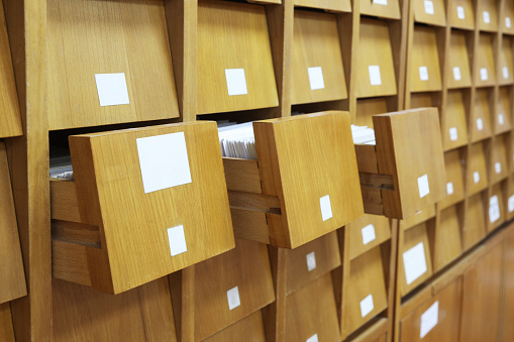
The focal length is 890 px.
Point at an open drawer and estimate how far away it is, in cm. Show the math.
Pixel: (139, 205)
Edges: (53, 257), (220, 156)
Apparent size = √((220 − 53)² + (257 − 156)²) = 195 px
Physical size ≈ 19.0 cm
Distance from the camera = focal length × physical size ÷ apparent size = 890 × 19.0 ÷ 195 = 86.7 cm
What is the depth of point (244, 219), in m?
1.01
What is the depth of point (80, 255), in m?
0.86
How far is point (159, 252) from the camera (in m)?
0.86
